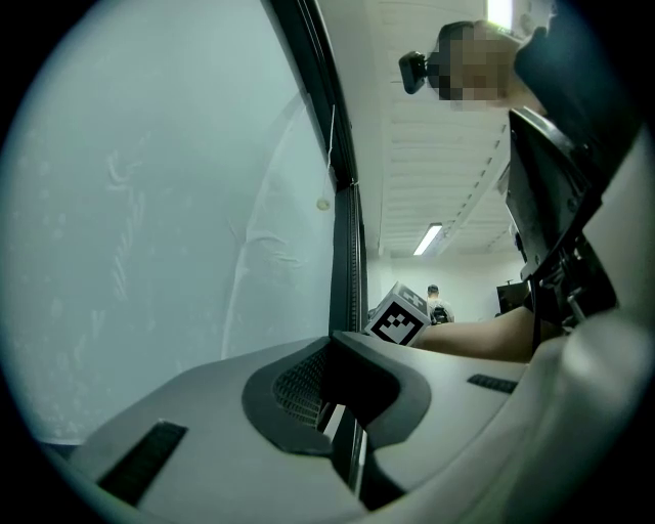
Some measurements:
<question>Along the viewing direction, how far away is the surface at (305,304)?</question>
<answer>Close to 30.6 cm.</answer>
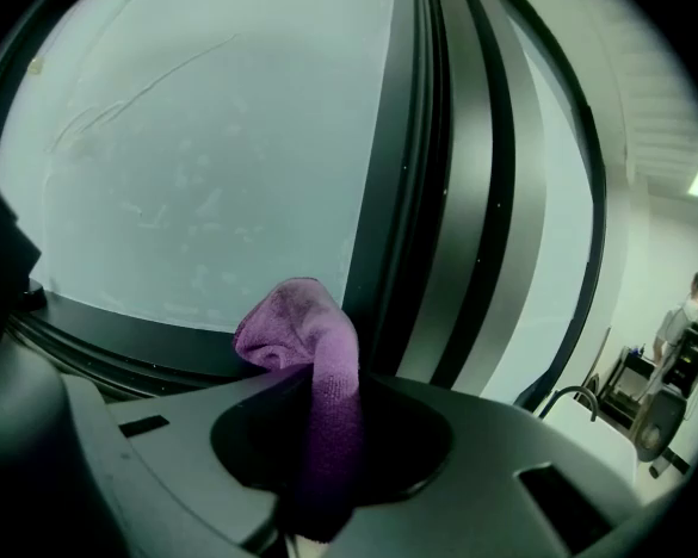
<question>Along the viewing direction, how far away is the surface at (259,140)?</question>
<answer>Close to 10.9 cm.</answer>
